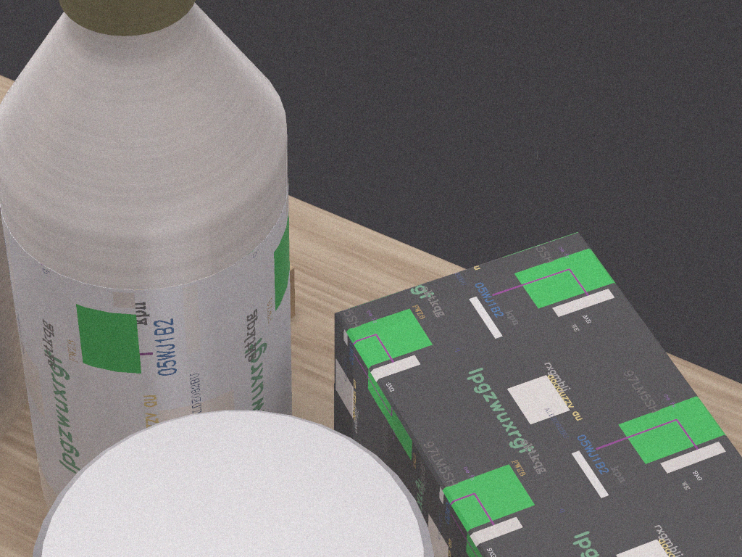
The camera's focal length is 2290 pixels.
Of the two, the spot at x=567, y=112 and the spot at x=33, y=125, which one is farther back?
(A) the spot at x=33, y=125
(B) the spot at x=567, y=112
B

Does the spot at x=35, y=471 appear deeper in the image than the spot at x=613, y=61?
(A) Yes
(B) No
B

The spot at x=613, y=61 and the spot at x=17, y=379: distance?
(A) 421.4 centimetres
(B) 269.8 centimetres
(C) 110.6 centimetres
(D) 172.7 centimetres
C

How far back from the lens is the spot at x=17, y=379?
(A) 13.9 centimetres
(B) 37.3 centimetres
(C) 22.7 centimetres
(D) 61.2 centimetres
D

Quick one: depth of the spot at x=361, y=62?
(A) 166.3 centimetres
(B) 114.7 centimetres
A

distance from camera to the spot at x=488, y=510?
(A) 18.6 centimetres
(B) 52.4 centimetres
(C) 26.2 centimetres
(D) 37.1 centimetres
B

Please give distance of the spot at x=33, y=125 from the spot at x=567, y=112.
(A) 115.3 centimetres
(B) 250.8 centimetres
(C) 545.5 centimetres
A

